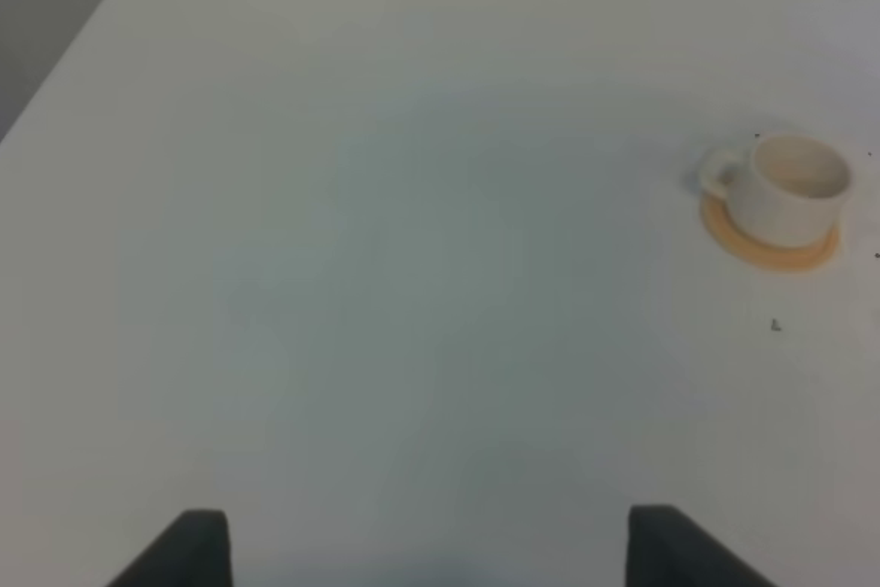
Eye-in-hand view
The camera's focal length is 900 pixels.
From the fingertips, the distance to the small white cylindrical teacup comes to 42.4 cm.
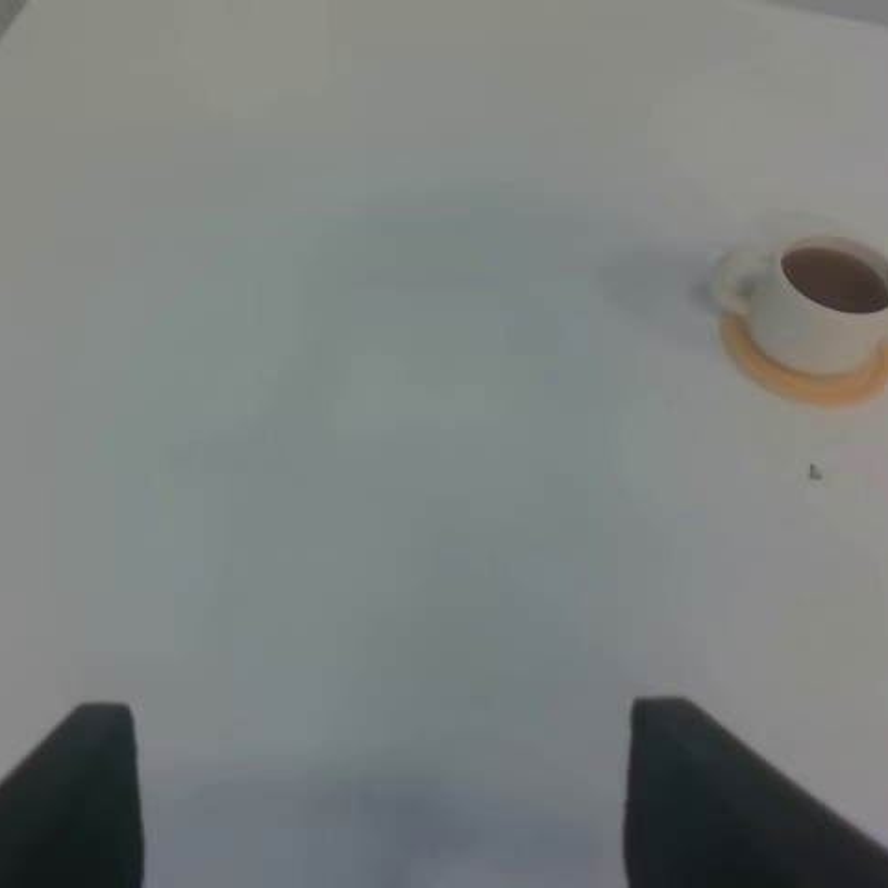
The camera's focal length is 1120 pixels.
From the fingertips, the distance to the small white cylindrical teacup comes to 41.4 cm.
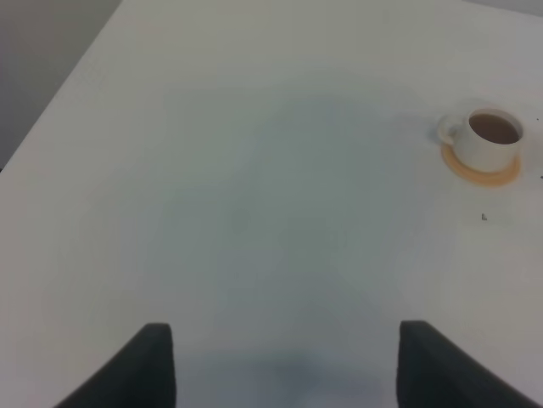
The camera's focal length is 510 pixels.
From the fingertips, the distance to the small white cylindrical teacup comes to 41.4 cm.
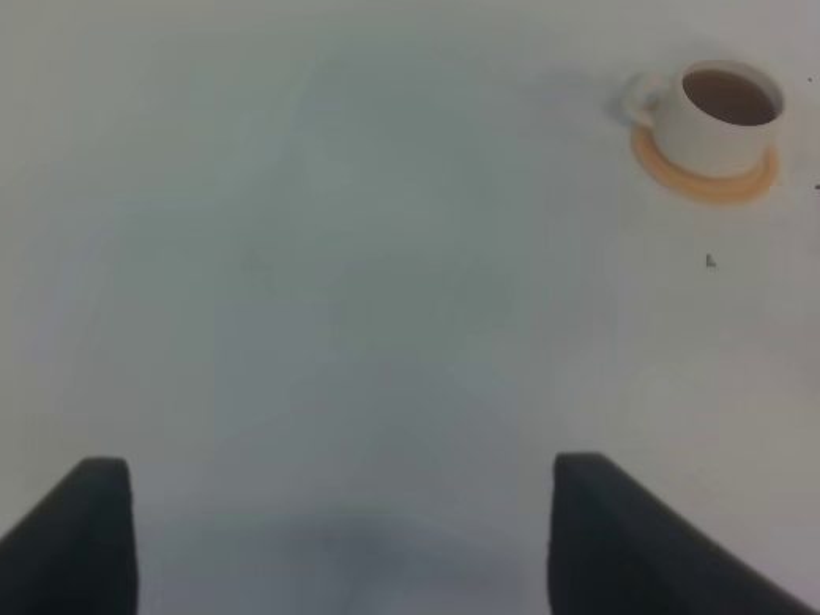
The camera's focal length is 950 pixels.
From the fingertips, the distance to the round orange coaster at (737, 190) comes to 41.2 cm.
